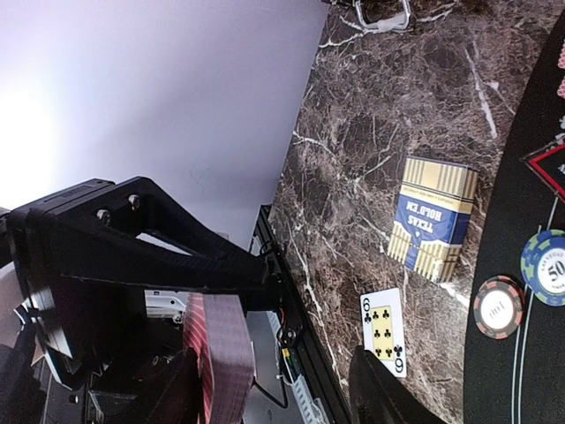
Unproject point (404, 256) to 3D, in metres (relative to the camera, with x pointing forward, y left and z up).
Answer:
(0.236, -0.109, -0.037)

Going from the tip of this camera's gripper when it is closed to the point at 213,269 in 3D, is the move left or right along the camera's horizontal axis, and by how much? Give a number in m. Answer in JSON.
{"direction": "left", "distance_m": 0.021}

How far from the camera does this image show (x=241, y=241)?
709mm

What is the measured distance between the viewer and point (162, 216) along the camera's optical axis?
0.127 metres

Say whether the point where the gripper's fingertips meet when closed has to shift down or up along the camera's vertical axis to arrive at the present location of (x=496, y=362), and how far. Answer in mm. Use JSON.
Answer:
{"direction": "down", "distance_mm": 52}

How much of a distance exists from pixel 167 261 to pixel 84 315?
0.187 feet

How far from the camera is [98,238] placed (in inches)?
3.40

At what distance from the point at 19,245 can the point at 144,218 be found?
5.7cm

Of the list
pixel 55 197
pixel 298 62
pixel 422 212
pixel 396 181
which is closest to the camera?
pixel 55 197

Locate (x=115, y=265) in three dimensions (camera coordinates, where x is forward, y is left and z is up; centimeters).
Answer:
(9.0, 5.3, -1.7)

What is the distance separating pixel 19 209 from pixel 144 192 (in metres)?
0.056

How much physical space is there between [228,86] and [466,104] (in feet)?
1.343

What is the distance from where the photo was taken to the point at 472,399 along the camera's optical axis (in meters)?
0.162

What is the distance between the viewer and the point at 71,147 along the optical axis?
478 mm

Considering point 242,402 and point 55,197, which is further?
point 55,197

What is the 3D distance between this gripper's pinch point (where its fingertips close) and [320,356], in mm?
325

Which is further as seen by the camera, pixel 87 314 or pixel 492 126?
pixel 492 126

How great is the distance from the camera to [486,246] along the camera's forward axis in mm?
177

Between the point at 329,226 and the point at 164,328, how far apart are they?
0.272 meters

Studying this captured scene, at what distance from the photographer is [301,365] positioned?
425 mm

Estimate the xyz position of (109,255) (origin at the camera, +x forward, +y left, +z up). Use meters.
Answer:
(0.088, 0.054, -0.014)

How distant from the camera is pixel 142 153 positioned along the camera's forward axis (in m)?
0.530

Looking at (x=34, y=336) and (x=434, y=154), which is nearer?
(x=34, y=336)

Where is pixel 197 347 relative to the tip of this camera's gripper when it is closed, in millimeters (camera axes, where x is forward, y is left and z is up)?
(0, 27, 6)

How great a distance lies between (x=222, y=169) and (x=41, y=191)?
0.395 metres

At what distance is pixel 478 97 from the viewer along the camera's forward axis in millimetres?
187

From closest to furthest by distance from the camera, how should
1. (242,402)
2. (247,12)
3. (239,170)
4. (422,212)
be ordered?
(242,402) < (422,212) < (247,12) < (239,170)
